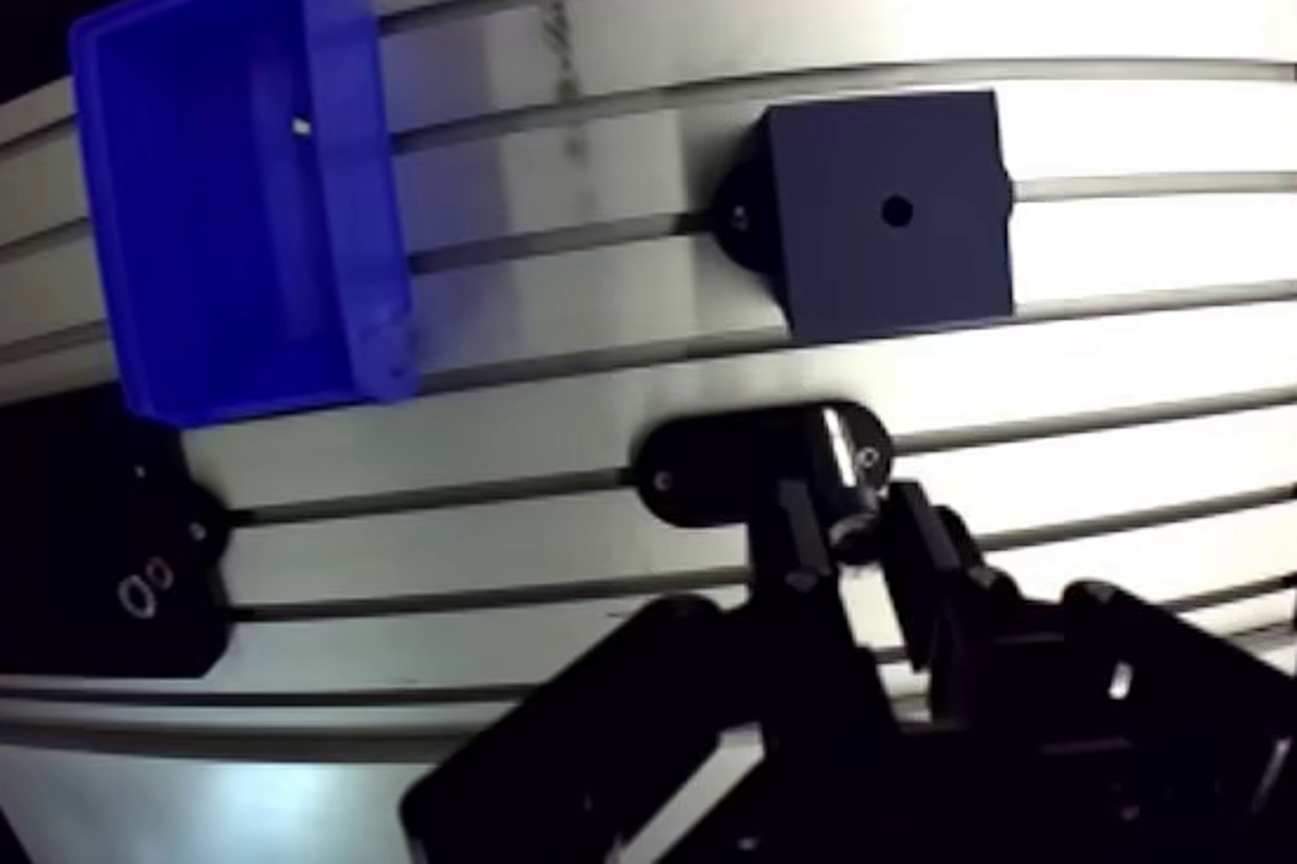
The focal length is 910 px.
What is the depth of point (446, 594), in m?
0.40
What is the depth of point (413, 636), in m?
0.40
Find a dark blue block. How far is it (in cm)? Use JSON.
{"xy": [893, 182], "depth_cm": 27.0}
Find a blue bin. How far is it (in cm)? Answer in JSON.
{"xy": [234, 137], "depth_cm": 33.2}
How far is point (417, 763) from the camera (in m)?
0.41
